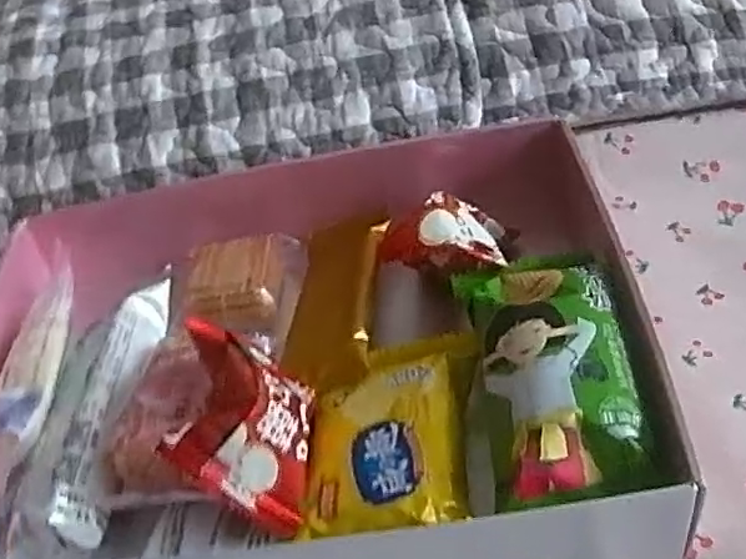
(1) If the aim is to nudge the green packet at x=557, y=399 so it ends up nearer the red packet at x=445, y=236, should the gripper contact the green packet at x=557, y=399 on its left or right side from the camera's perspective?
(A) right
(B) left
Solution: A
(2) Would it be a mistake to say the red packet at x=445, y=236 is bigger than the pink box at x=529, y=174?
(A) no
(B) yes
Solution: B
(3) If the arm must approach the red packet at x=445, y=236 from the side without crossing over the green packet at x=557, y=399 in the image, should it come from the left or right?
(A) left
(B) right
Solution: A
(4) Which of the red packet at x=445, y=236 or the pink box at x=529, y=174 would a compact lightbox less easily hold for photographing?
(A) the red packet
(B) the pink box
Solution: B
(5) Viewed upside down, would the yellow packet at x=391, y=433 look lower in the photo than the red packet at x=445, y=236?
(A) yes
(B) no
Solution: B
